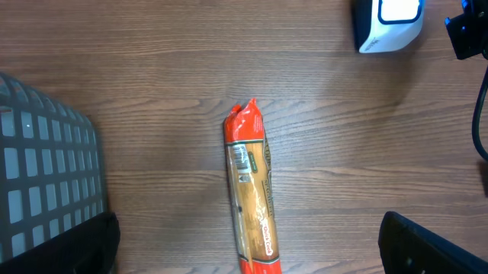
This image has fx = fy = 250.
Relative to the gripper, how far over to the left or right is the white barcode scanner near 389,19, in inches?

9.1 inches to the right

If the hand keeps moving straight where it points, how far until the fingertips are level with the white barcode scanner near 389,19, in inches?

14.5 inches

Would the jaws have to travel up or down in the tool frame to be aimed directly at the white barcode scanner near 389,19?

up

